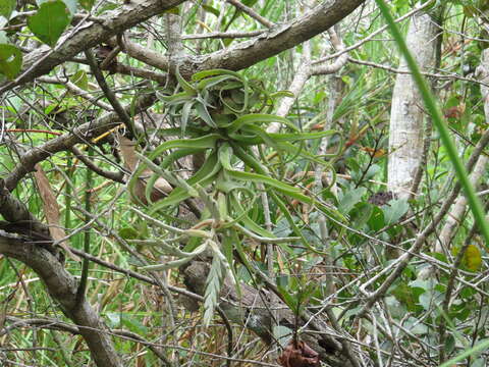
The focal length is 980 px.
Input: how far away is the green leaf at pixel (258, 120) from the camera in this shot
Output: Roughly 4.4 ft.
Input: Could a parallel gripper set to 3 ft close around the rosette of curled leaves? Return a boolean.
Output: True
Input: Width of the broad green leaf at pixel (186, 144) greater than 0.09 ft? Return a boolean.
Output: False
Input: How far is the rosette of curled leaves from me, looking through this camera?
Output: Roughly 4.2 ft.
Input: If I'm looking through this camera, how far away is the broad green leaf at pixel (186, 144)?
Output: Roughly 4.4 ft.
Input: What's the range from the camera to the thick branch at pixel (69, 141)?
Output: Roughly 5.5 ft.
